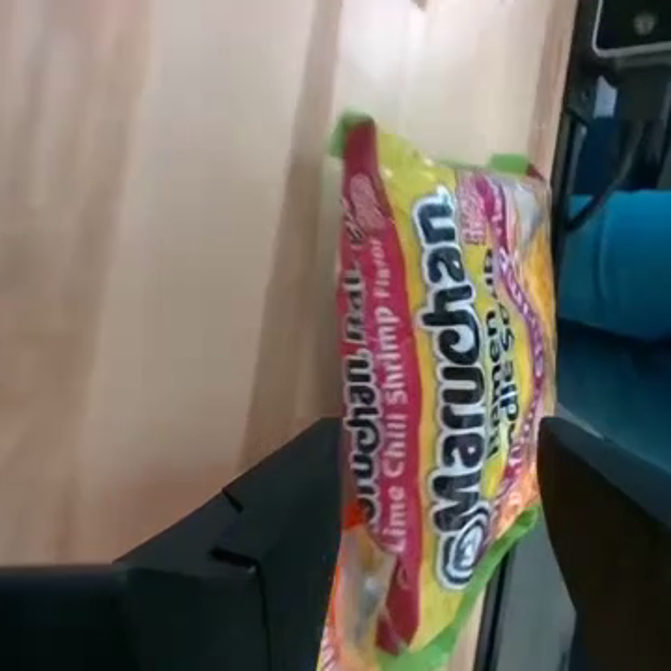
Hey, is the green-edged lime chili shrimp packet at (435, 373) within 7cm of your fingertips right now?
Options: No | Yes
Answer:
Yes
